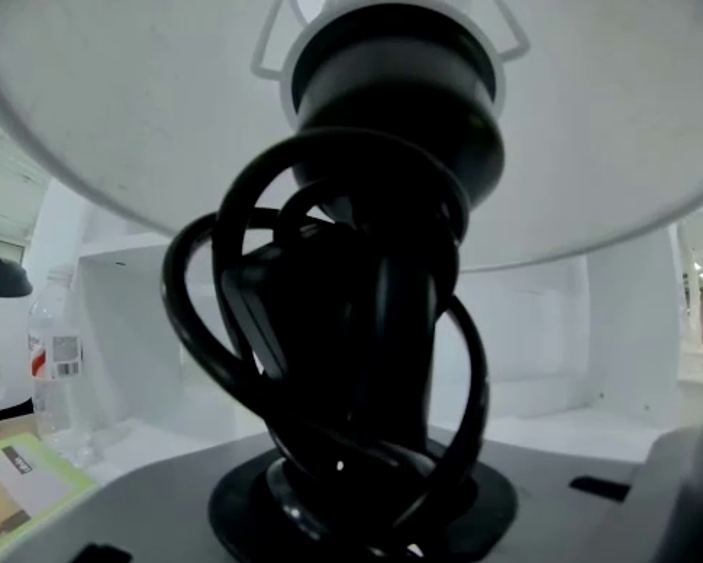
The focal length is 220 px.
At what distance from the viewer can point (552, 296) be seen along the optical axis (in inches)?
16.21

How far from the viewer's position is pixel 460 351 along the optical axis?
0.383 meters

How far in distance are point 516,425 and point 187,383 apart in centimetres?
64.8

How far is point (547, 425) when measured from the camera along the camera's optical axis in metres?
0.271

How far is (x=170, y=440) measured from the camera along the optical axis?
19.5 centimetres

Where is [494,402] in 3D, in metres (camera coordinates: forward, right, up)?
(0.347, 0.290, -0.235)

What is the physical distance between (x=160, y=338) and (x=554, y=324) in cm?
83.0

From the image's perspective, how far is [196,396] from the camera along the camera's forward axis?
33.2 cm

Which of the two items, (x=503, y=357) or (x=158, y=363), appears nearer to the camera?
(x=158, y=363)

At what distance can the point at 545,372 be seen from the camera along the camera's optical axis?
372 millimetres

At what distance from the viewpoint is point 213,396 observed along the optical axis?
1.137 feet

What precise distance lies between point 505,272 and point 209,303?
624mm

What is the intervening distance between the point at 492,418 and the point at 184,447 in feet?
1.695

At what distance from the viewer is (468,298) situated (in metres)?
0.410

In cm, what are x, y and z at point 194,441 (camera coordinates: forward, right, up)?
(20.9, -21.3, -20.6)

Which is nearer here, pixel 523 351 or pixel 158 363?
pixel 158 363

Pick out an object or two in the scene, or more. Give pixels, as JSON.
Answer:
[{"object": "black cord", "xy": [289, 412]}]
